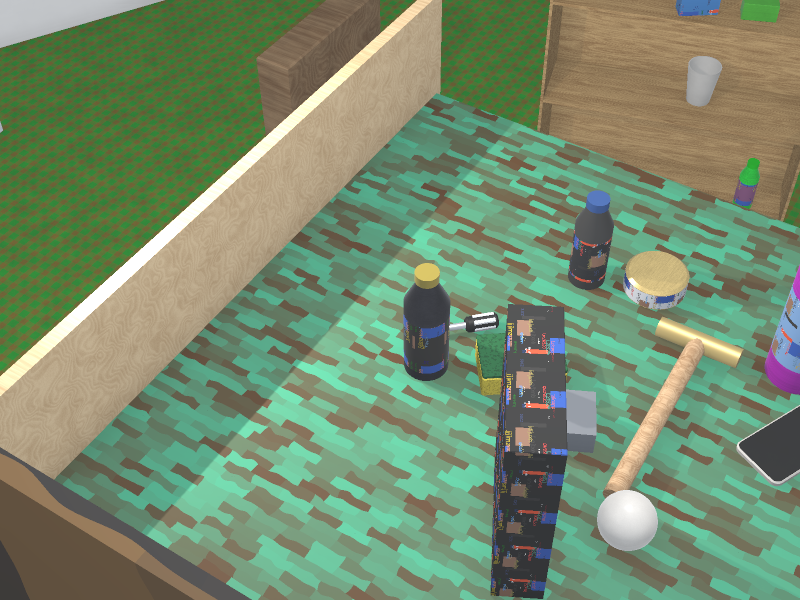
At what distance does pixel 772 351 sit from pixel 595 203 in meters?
0.29

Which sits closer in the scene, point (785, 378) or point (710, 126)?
point (785, 378)

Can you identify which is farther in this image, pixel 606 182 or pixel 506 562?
pixel 606 182

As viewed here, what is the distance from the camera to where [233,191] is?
144.3cm

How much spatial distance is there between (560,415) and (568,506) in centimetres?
28.5

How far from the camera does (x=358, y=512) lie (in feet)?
4.32

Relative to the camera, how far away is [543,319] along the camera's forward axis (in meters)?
1.15

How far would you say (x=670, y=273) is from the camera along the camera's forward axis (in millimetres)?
1525

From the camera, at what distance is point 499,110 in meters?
3.30

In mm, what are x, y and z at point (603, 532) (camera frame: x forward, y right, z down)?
(1255, 225, 257)

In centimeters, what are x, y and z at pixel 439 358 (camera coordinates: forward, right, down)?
(142.3, 5.0, 7.3)

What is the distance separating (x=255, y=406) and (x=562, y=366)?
0.47 metres

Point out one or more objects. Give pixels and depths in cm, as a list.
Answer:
- bottle [591,243]: 148.9 cm

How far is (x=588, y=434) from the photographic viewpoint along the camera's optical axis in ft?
4.41

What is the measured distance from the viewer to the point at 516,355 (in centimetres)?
112.1

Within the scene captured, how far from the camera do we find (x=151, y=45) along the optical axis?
3536 millimetres

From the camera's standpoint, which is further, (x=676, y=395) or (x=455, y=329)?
(x=455, y=329)

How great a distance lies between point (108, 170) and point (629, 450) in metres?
2.16
